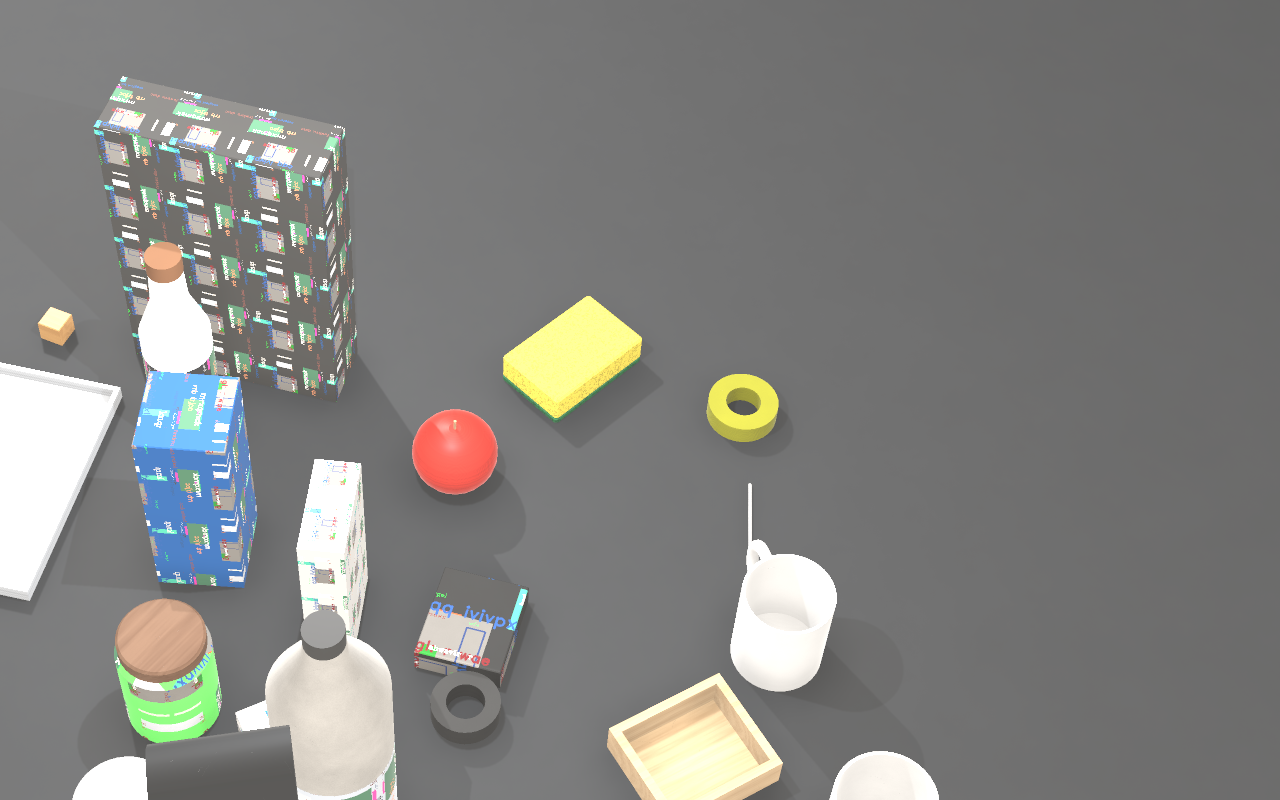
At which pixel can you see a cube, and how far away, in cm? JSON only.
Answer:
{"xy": [56, 326], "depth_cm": 193.5}

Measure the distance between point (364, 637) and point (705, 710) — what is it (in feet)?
0.957

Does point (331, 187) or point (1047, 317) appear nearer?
point (331, 187)

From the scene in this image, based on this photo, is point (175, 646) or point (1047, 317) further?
point (1047, 317)

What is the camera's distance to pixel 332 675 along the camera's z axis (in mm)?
1441

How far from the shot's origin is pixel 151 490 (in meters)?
1.696

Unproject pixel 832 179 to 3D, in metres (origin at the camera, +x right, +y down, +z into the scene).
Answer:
(0.194, -0.222, 2.147)

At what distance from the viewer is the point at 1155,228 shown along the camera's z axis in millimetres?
2136

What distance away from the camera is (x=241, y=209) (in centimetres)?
175.3

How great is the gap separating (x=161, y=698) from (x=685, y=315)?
64.1 centimetres

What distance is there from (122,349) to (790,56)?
77.0 centimetres

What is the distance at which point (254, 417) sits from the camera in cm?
191.6

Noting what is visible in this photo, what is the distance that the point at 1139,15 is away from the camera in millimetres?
2331

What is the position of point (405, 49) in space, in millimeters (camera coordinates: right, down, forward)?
(-244, -365, 2219)

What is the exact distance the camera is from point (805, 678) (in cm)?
177.7

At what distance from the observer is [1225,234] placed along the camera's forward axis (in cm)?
213.8

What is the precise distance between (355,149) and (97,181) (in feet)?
0.829

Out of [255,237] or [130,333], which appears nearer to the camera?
[255,237]
